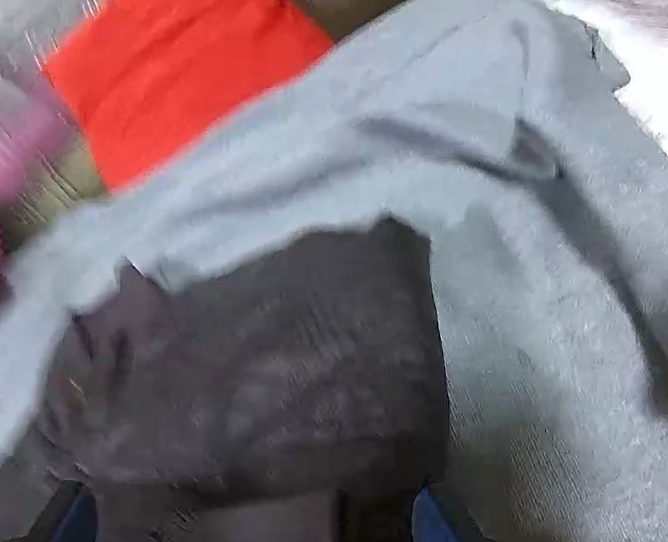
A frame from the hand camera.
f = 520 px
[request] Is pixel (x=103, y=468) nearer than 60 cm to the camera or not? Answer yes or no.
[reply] Yes.
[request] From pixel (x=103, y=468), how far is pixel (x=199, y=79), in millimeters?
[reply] Straight line: 536 mm.
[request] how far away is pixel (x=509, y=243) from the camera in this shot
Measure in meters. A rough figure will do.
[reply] That's 0.24 m.
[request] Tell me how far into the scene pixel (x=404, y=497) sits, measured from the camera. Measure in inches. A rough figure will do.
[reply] I'd estimate 7 in.
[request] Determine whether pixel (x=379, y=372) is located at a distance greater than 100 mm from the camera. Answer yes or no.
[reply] Yes.
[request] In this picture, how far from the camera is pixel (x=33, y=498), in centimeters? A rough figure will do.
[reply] I'd say 32 cm.
